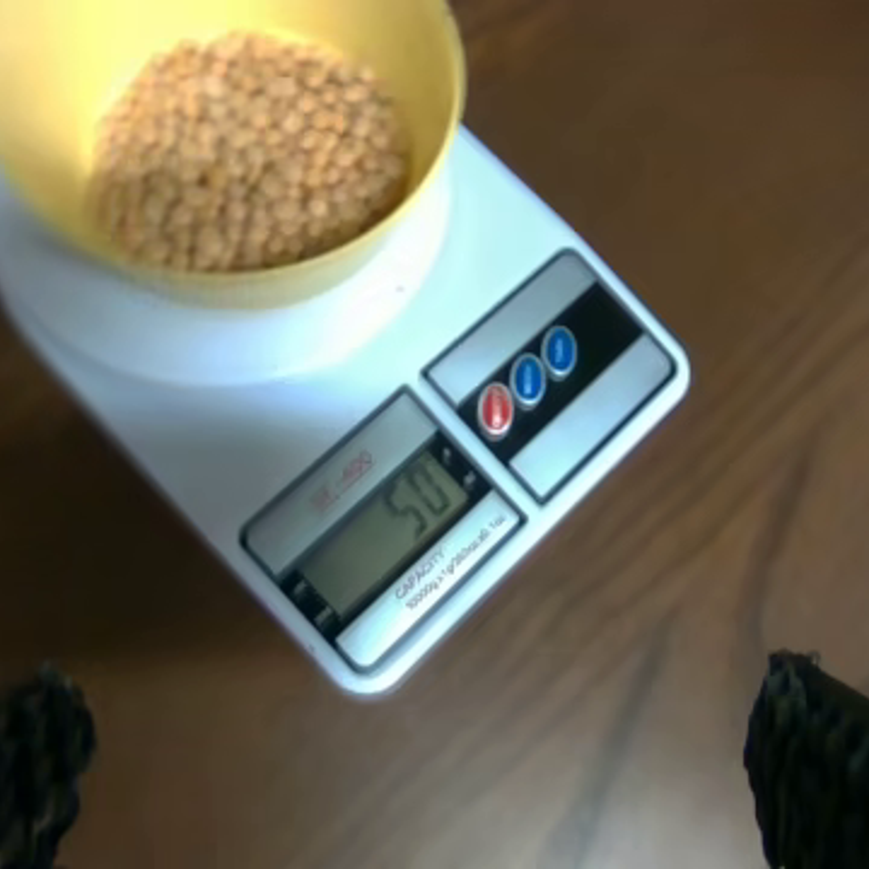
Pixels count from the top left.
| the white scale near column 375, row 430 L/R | left |
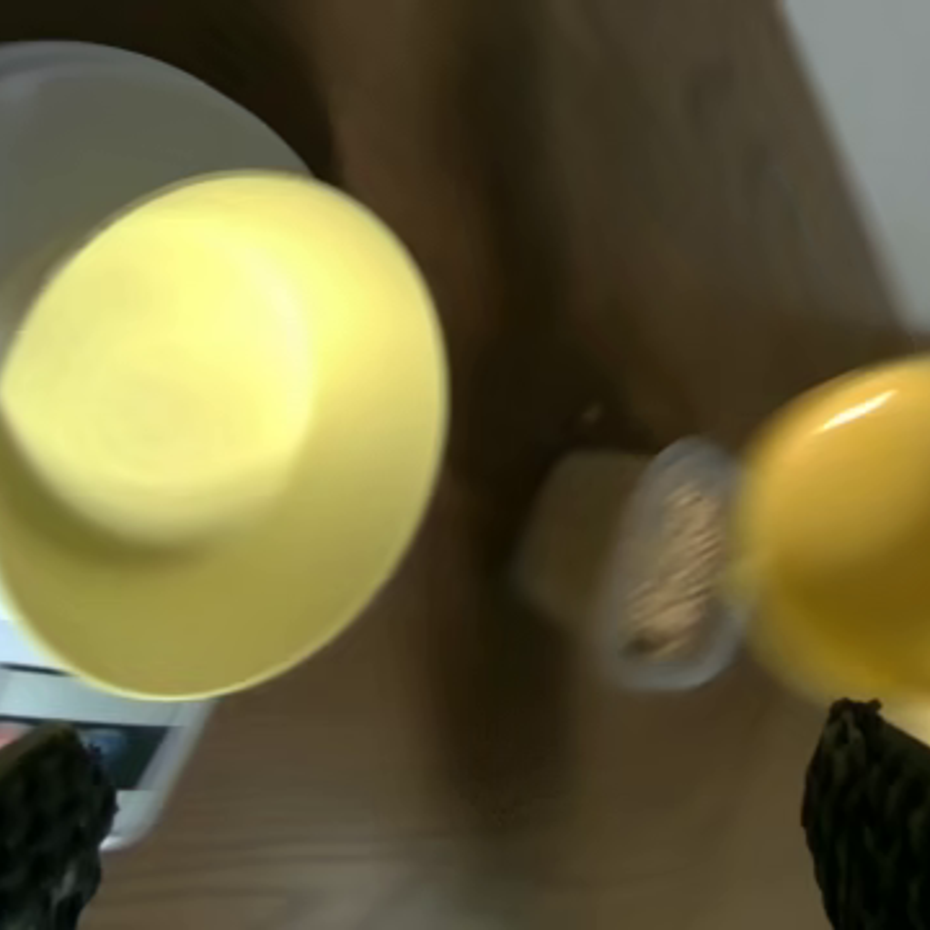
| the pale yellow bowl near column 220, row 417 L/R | left |
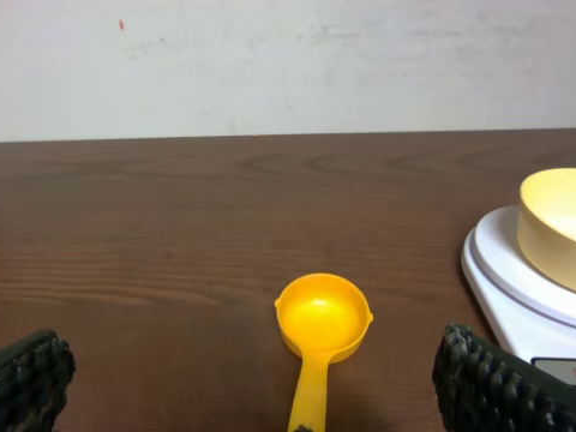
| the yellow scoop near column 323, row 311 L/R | right |
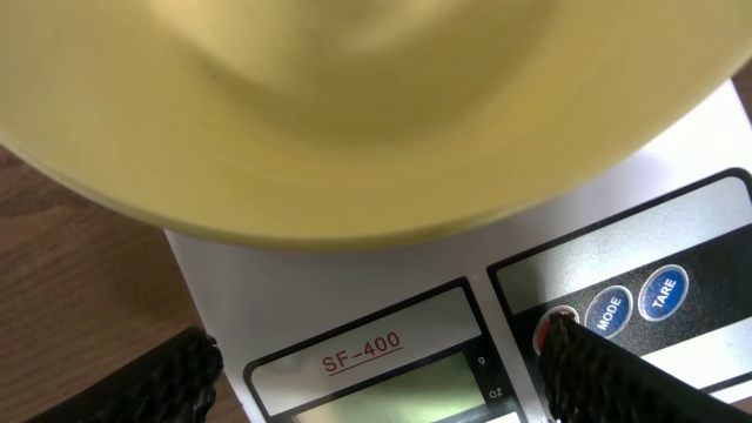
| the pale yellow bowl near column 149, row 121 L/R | left |
